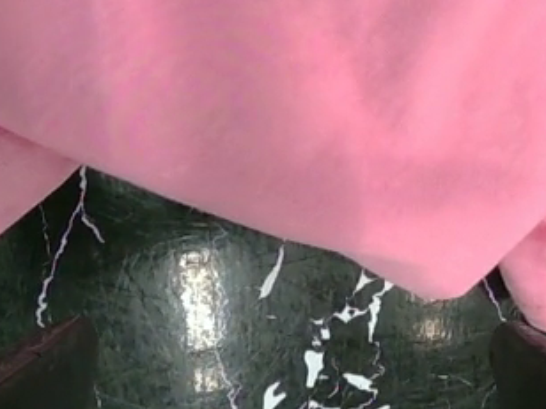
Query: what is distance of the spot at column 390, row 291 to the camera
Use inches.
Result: approx. 9.6 inches
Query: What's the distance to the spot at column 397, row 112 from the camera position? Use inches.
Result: approx. 7.3 inches
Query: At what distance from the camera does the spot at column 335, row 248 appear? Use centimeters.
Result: approx. 20.6 centimeters
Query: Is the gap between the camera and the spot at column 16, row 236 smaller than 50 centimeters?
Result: yes
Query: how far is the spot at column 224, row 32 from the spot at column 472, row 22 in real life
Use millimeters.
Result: approx. 63 millimeters
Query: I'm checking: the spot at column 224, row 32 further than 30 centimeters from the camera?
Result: no
